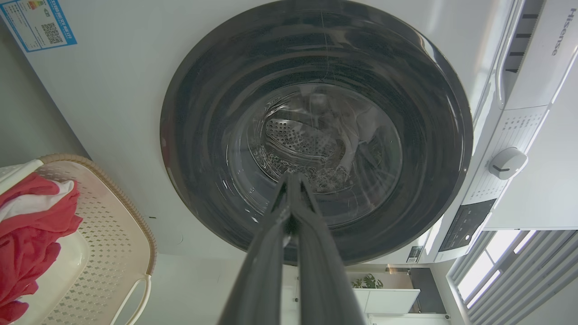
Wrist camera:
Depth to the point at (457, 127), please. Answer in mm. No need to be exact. The depth of the point at (457, 127) is 292 millimetres.
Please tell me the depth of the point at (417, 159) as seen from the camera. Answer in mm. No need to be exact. The camera sees the point at (417, 159) at a depth of 330 millimetres.
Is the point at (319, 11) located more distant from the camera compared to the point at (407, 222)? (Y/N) N.
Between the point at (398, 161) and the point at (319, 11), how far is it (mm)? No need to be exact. The actual distance between the point at (319, 11) and the point at (398, 161) is close to 240 millimetres.
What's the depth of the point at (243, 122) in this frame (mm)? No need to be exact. The picture puts the point at (243, 122) at a depth of 362 millimetres.
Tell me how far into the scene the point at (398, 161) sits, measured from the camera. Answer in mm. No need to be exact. The point at (398, 161) has a depth from the camera of 348 millimetres.
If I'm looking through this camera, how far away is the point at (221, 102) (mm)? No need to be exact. The camera is separated from the point at (221, 102) by 325 millimetres.
